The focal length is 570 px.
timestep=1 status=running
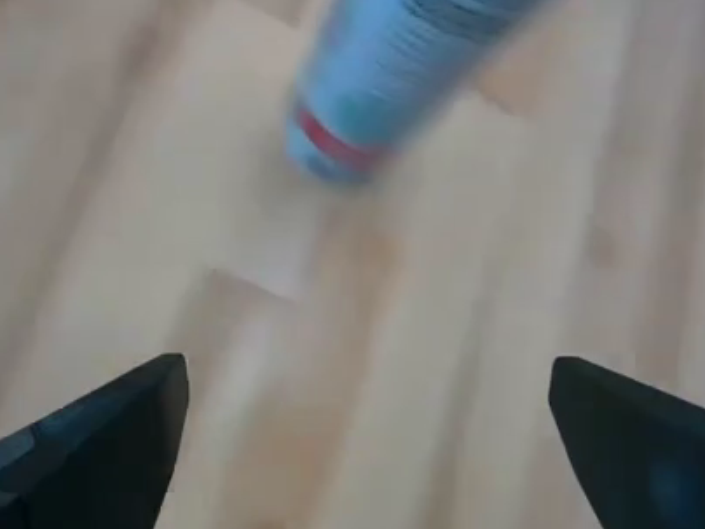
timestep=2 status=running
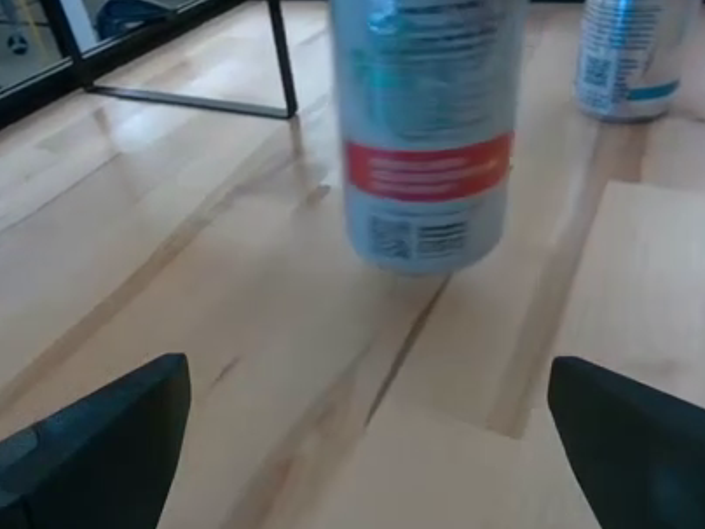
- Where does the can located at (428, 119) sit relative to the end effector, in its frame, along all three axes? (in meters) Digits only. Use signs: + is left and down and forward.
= -0.024, -0.043, 0.086
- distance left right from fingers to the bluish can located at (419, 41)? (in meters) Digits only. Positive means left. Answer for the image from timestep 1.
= -0.018
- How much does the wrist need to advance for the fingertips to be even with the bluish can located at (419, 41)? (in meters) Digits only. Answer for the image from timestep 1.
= 0.079
